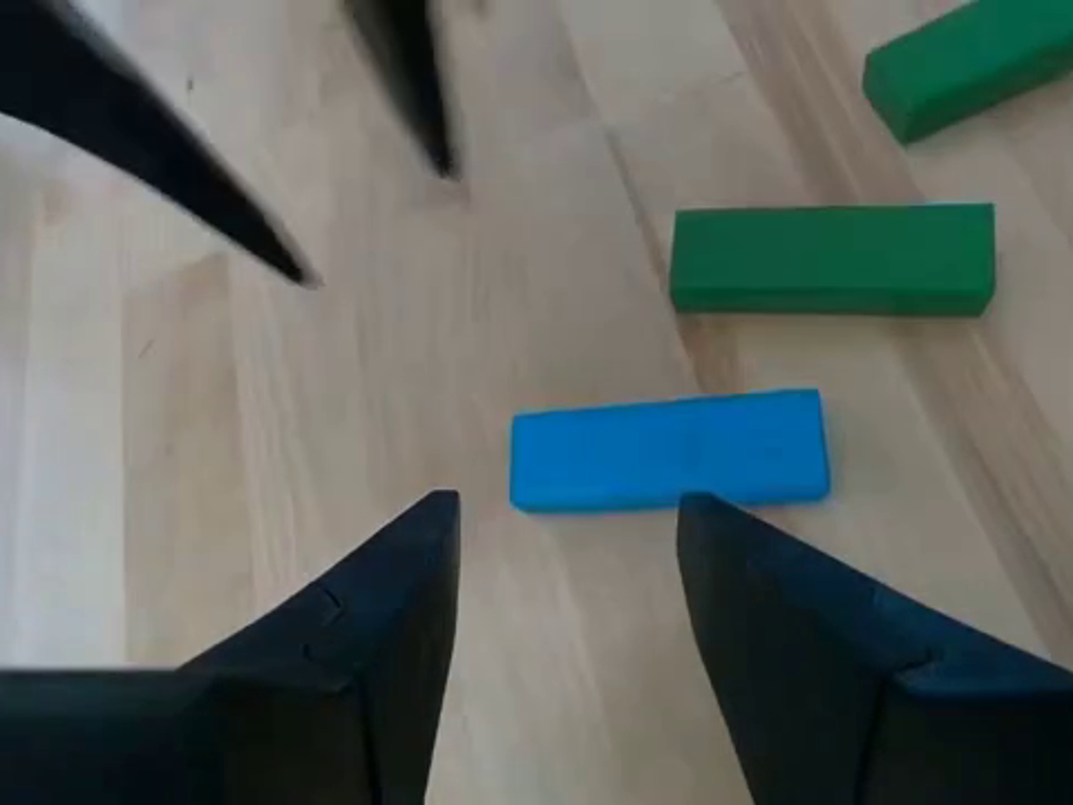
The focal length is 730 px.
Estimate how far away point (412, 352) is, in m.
0.225
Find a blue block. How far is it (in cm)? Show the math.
Location: (618, 457)
Edges: (513, 469), (822, 444)
Size in the image = √((822 − 513)² + (469 − 444)²) = 310 px
True size ≈ 7.4 cm
Distance from the camera = focal length × true size / size in the image = 730 × 7.4 / 310 = 17.4 cm
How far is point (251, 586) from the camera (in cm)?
21.5
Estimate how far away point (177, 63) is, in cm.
31.5
